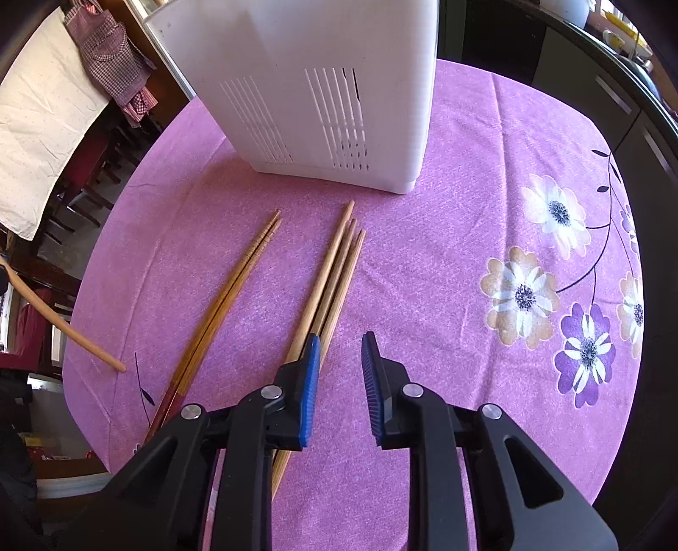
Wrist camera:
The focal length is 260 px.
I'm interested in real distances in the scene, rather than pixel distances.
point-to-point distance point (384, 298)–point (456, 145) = 13.9 cm
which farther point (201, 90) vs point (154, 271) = Point (154, 271)
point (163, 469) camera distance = 4.4 cm
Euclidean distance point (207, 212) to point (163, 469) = 19.3 cm
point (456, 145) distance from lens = 17.4 cm
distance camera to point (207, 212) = 19.4 cm
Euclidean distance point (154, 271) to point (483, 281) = 25.1 cm
